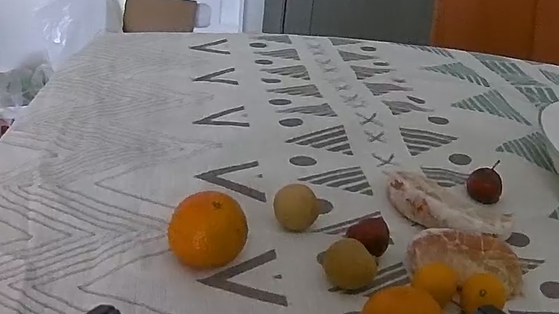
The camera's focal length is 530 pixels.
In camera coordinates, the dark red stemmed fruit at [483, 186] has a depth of 35.1 centimetres.
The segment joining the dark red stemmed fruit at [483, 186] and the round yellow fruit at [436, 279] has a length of 11.5 centimetres.
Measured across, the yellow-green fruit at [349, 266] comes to 2.8 centimetres.
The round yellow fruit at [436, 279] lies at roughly 26.3 centimetres from the camera.
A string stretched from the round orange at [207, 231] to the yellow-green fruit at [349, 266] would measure 7.4 centimetres.
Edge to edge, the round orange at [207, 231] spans 4.1 centimetres.
